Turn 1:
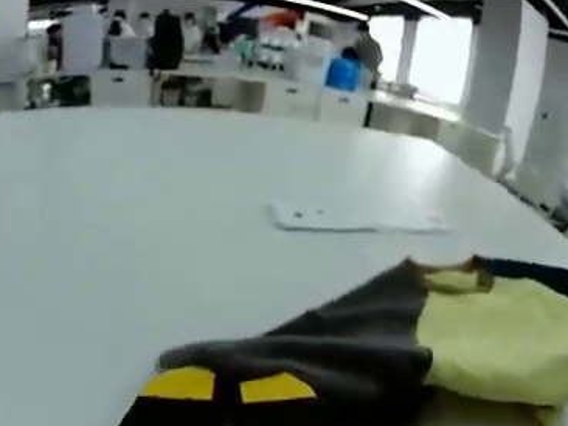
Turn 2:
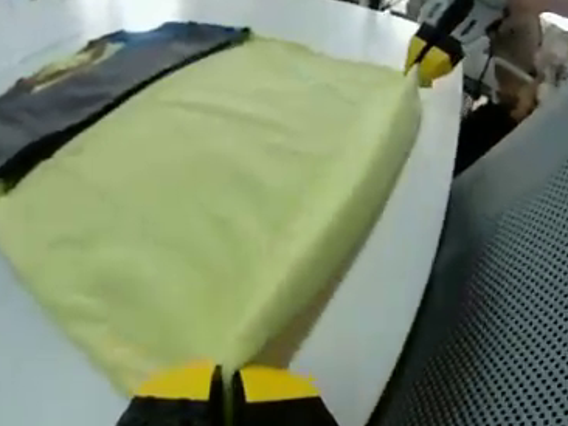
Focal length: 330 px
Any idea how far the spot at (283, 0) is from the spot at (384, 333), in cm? 63.0 cm
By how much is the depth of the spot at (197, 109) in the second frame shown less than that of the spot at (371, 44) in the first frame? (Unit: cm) 337.4 cm
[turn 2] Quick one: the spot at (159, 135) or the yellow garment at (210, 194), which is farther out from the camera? The spot at (159, 135)
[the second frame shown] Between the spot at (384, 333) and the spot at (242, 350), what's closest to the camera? The spot at (242, 350)
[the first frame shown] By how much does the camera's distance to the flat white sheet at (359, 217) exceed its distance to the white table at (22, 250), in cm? 18.5 cm
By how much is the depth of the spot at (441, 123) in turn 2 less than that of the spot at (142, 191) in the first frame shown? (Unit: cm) 10.4 cm
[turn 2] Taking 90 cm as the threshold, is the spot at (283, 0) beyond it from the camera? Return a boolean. False
